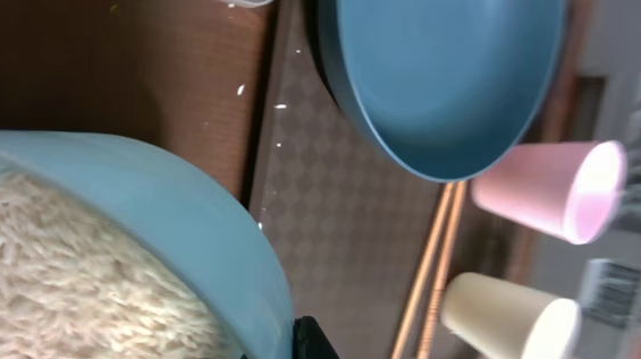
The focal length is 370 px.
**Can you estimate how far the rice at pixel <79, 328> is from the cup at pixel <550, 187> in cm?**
30.2 centimeters

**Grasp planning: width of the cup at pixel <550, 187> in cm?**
6.9 centimeters

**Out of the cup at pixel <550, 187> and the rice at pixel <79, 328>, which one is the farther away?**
The cup

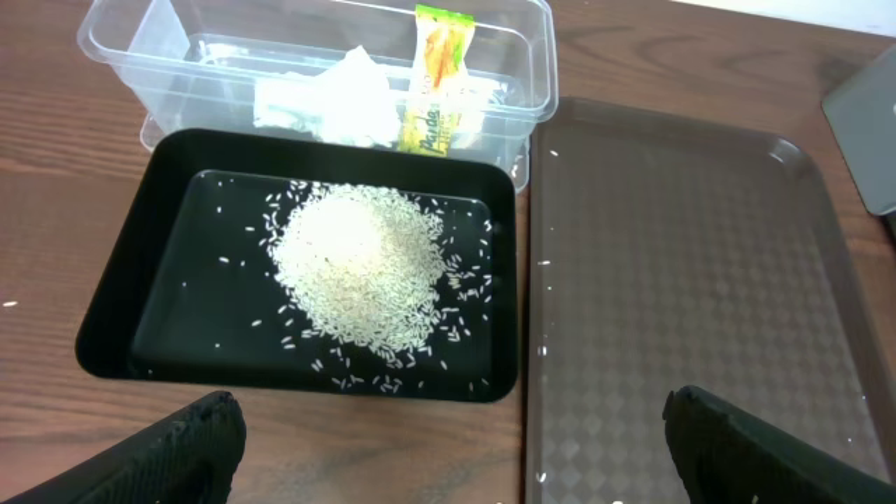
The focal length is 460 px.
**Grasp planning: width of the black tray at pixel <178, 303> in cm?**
18.5 centimeters

